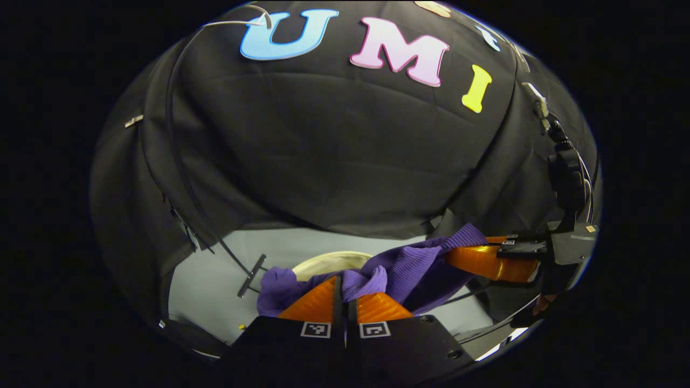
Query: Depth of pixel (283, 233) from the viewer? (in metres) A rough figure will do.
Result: 0.96
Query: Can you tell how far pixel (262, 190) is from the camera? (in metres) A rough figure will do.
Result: 0.72
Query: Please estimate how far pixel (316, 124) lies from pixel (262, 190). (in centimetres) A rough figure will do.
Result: 41
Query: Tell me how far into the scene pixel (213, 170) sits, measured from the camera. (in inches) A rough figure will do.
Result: 23
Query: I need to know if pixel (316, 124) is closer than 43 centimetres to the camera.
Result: no
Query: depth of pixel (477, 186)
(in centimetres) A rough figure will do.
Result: 82
